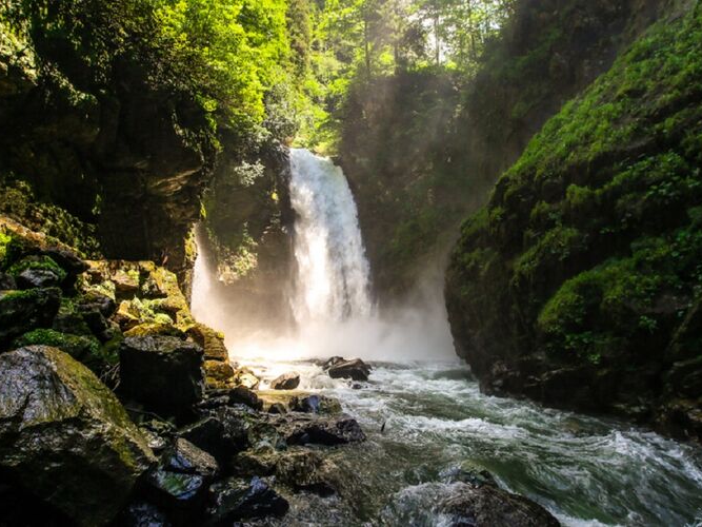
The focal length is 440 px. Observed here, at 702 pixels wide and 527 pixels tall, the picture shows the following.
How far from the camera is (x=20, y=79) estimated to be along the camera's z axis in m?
8.85

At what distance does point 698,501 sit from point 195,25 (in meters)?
15.9

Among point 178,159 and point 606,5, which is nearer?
point 178,159

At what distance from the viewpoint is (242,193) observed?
23.5 meters

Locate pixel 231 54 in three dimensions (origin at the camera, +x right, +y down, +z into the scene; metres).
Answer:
(-3.96, -6.86, 14.28)

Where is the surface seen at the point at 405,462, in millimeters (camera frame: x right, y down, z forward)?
(899, 3315, 7413)

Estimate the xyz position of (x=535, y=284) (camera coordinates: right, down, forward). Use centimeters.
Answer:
(489, 55, 1203)

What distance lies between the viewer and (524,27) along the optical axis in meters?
20.8

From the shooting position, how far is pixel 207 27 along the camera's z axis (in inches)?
532

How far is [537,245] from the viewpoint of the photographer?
1240cm

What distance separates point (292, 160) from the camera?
27.9m

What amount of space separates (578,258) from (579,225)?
2.86 feet

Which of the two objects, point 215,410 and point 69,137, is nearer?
point 215,410

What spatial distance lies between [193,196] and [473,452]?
40.9ft

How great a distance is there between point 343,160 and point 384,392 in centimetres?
2085

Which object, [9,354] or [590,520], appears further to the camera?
[590,520]

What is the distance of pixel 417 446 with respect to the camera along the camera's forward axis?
821 centimetres

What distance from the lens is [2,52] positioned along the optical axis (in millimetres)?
8425

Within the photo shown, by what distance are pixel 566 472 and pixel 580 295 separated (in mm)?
4623

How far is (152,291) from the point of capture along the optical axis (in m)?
12.2

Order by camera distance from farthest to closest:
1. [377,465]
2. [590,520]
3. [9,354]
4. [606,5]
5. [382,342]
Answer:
[382,342]
[606,5]
[377,465]
[590,520]
[9,354]

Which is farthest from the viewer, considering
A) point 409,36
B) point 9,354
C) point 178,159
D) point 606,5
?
point 409,36

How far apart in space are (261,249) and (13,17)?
1688 centimetres
